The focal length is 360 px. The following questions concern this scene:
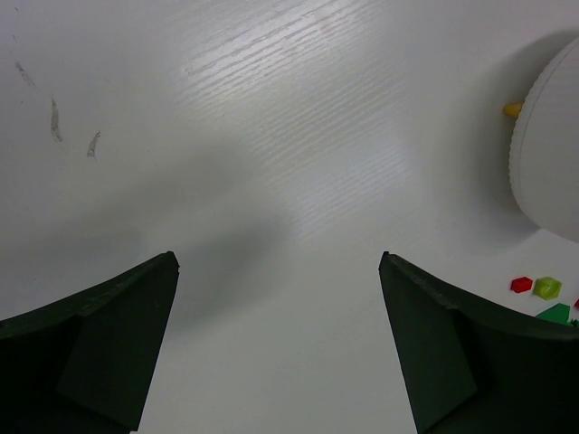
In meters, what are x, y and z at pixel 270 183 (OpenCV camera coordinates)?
(-0.012, -0.019, 0.197)

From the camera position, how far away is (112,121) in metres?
0.160

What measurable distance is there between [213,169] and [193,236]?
3.8cm

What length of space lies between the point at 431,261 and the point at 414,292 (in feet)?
0.551

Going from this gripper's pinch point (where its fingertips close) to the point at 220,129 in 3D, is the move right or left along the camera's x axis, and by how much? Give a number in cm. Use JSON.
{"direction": "left", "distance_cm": 3.0}

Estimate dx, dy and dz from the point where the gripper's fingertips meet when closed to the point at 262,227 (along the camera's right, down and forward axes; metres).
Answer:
(-0.011, -0.013, 0.055)

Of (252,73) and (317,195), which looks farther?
(317,195)

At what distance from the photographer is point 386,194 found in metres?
0.228

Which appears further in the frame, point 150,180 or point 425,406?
point 150,180

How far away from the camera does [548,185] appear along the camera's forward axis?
0.213m

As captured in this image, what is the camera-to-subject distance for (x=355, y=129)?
20.5cm

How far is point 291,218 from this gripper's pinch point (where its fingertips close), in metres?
0.063

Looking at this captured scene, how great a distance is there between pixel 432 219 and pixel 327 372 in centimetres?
13.7

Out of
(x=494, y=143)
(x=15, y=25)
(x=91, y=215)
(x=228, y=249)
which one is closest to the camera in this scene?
(x=15, y=25)

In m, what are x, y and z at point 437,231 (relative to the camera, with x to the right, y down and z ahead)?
(0.105, 0.010, 0.256)

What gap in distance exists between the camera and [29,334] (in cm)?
6.7

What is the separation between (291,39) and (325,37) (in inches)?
0.72

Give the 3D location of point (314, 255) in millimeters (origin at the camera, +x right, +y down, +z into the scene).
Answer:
(14, 24, 224)

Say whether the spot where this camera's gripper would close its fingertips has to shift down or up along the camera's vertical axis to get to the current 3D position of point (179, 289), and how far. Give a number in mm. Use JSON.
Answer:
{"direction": "down", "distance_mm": 22}

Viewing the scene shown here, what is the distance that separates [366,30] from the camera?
0.187 metres

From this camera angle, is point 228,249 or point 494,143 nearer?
point 228,249

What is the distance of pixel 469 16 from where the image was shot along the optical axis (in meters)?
0.206

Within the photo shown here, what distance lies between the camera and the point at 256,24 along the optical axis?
0.167 m

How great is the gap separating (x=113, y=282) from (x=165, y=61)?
0.104 meters

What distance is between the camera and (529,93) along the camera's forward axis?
0.221 m

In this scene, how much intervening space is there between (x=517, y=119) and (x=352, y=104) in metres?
0.114

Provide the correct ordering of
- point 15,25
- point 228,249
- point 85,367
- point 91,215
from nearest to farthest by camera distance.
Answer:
point 85,367 < point 15,25 < point 91,215 < point 228,249
